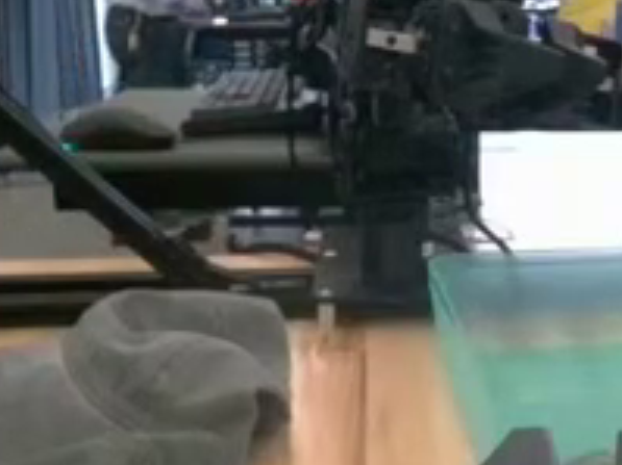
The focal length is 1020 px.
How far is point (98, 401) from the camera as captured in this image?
0.508 metres

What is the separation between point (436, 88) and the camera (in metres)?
0.568

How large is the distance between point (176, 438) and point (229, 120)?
2.403 feet

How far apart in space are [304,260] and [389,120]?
0.185 m

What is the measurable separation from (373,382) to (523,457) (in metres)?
0.558

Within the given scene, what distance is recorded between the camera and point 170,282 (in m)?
0.810

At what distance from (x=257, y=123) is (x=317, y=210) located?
14.8 cm

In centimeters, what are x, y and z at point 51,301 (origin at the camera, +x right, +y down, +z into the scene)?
(-18.4, 5.2, 78.5)

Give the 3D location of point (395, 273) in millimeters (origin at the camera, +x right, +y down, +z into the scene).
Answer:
(66, 31, 769)

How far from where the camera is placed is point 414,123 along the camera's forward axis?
2.378 ft

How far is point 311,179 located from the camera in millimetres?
1056

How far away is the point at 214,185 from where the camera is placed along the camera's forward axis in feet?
3.488

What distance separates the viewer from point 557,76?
0.543m

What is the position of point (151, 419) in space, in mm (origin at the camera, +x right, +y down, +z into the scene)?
(-73, 90, 499)

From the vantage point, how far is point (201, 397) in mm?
501

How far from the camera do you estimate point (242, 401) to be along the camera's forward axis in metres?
0.506
